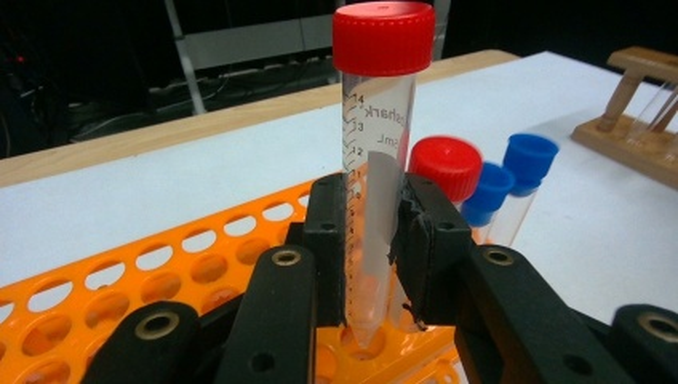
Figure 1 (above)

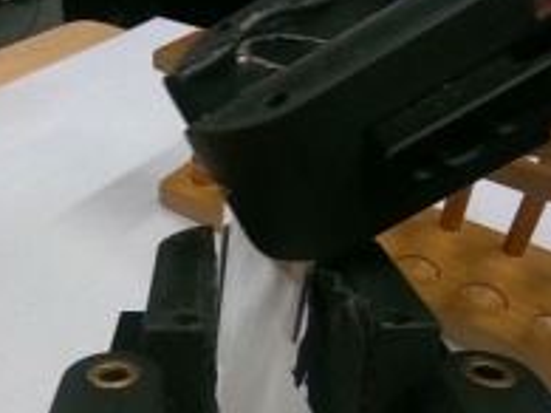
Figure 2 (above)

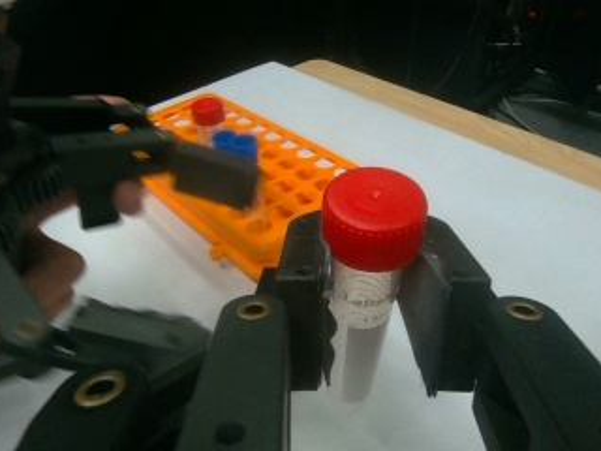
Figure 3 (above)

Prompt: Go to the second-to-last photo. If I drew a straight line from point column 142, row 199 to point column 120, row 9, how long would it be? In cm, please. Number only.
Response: 113.7

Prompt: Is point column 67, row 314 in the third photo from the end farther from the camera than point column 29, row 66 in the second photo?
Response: no

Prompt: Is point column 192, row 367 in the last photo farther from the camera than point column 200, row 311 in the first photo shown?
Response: no

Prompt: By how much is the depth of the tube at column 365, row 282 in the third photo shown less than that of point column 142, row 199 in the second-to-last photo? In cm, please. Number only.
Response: 24.5

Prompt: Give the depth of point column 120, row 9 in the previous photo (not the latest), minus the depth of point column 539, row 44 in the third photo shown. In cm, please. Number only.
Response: -40.8

